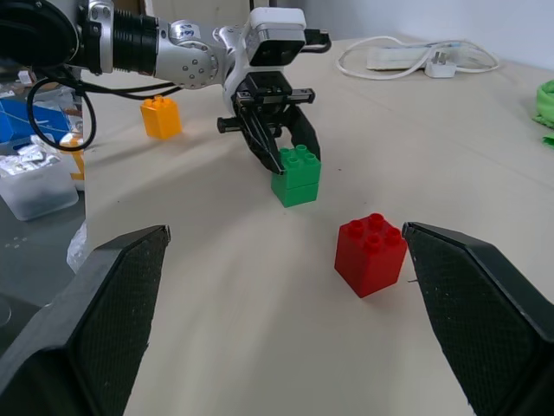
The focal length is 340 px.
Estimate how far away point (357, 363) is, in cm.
18.4
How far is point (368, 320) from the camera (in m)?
0.205
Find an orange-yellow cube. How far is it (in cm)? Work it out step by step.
Position in the image: (161, 116)
Opposite edges: (156, 96), (166, 139)
Size in pixels = √((166 - 156)² + (139 - 96)²) = 44 px
True size ≈ 5.1 cm
Depth = focal length · true size / size in pixels = 340 · 5.1 / 44 = 39.4 cm
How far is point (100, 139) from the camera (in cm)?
44.1
